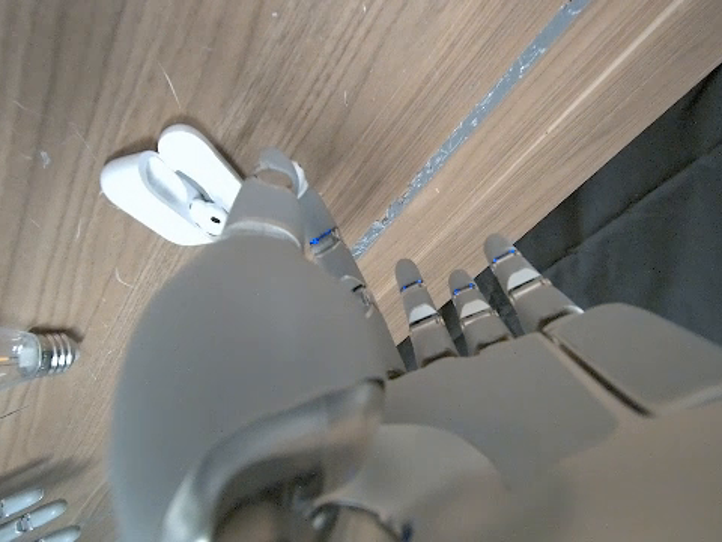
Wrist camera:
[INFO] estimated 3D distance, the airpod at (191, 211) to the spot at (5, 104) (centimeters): 7
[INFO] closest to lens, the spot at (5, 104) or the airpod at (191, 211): spot at (5, 104)
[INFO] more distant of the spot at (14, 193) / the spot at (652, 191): spot at (652, 191)
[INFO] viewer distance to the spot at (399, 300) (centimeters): 44
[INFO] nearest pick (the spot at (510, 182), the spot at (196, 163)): spot at (196, 163)
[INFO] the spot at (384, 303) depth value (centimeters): 43
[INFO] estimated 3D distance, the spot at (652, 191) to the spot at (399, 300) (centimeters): 33
